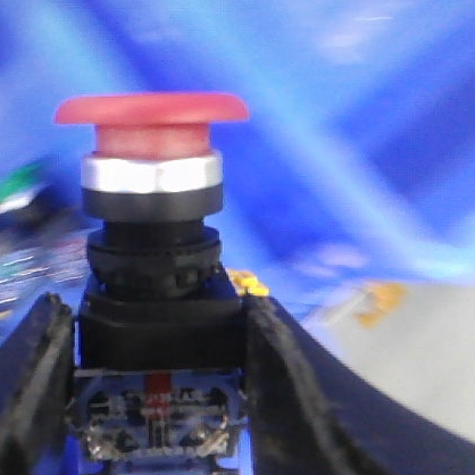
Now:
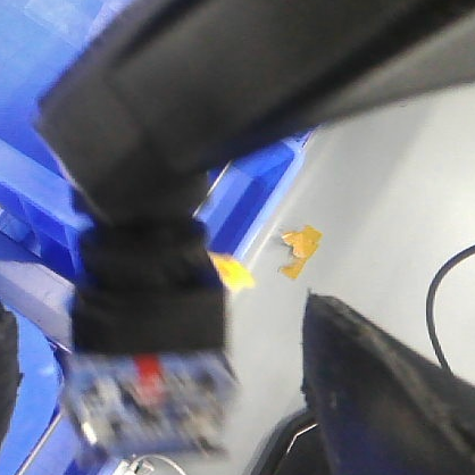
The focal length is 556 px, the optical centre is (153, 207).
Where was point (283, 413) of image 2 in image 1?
hidden
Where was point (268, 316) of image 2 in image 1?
hidden
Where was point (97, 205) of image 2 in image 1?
moved
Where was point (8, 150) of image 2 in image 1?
[334, 150]
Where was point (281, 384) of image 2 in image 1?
hidden
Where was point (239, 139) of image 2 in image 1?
moved
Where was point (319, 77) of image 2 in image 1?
moved
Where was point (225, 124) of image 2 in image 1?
moved
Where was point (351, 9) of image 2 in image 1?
out of view
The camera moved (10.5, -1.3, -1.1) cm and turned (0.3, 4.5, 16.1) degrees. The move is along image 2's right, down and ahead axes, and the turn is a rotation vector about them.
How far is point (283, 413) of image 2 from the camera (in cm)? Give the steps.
Match in image 1: hidden, so can't triangulate
Depth by eye ≈ 107.1 cm
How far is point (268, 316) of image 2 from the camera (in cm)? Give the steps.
Match in image 1: hidden, so can't triangulate
Depth by eye ≈ 114.3 cm
